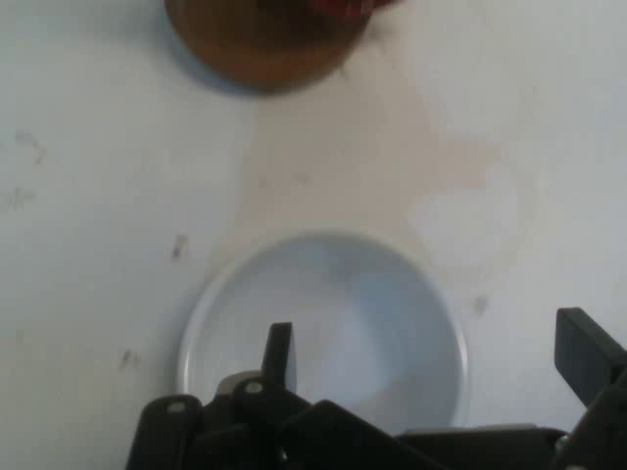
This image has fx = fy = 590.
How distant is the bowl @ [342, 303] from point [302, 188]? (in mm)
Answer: around 81 millimeters
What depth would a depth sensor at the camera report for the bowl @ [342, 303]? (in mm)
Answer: around 369 millimeters
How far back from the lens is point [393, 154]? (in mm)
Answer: around 398 millimeters
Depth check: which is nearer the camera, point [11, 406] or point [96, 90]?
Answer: point [11, 406]
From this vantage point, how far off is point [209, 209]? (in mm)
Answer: around 388 millimeters
